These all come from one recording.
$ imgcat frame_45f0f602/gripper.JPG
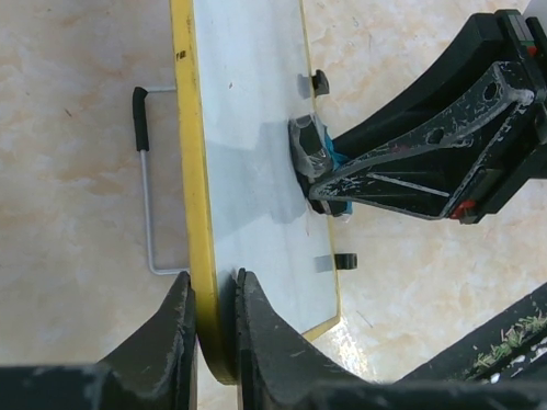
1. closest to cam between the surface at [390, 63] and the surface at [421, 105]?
The surface at [421, 105].
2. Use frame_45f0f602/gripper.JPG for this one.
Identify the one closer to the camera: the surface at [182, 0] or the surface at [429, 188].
The surface at [182, 0].
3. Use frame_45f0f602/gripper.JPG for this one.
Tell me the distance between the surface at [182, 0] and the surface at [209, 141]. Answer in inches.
1.6 inches.
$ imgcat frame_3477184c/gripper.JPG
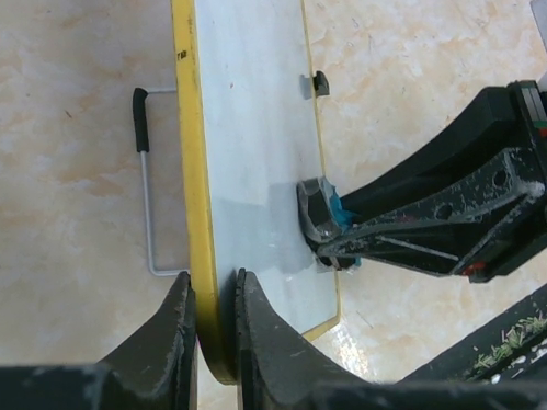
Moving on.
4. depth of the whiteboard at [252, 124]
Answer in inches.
7.5 inches.
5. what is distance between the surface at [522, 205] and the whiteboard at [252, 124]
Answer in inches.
4.9 inches.
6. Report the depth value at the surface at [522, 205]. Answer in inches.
8.6 inches.
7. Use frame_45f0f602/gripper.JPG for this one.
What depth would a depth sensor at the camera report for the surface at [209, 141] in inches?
5.3 inches.
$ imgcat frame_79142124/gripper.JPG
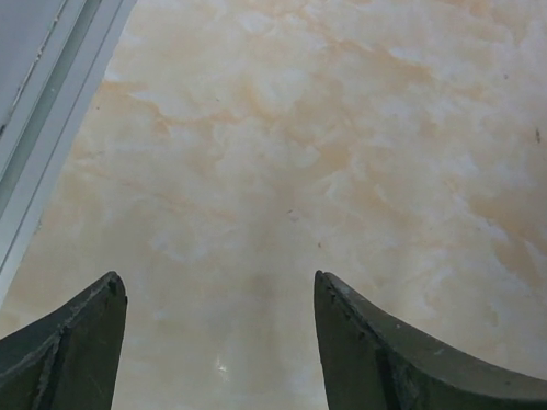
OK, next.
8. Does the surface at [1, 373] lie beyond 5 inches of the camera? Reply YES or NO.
NO.
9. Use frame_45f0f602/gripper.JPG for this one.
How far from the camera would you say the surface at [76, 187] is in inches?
14.1 inches.
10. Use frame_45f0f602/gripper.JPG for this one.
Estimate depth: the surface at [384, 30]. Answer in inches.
19.1 inches.
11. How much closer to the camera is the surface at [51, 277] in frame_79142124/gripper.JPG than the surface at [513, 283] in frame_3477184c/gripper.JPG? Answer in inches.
11.0 inches.
